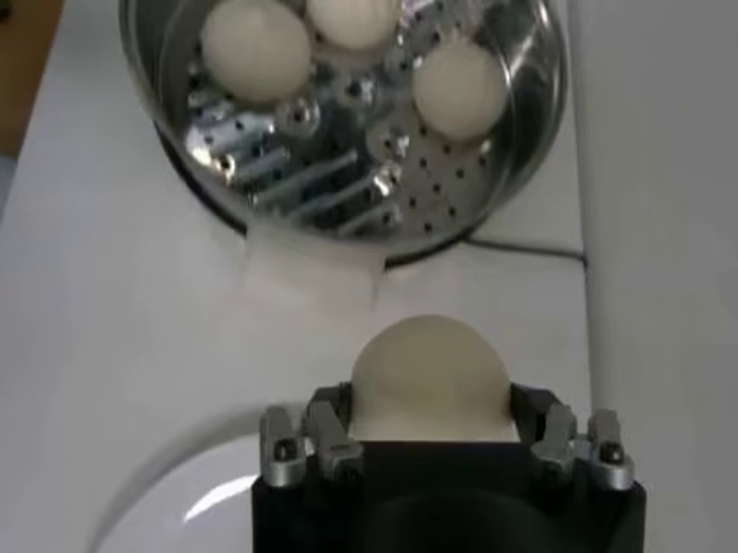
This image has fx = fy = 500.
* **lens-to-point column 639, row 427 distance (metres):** 0.459
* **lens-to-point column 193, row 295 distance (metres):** 0.485
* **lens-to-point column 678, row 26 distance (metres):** 0.468
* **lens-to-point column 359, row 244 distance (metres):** 0.300
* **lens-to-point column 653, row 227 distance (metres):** 0.473
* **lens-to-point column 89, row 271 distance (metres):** 0.476
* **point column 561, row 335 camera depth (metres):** 0.528
